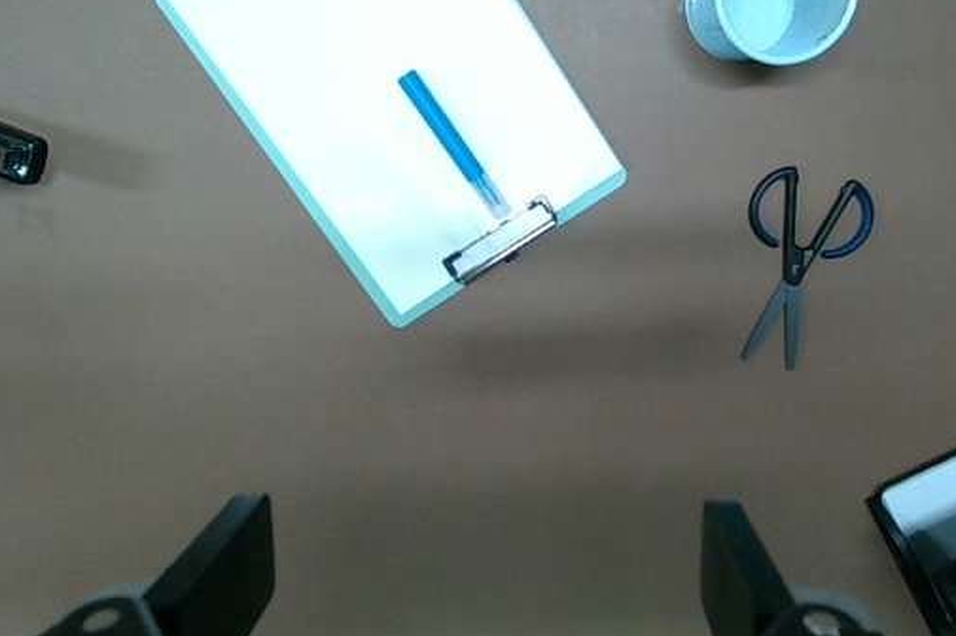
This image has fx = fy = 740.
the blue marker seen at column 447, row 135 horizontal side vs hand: left
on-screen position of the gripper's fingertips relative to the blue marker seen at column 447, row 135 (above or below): below
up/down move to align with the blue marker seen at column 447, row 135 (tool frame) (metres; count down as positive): -0.102
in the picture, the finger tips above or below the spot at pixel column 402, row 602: above
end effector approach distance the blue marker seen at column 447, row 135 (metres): 0.394
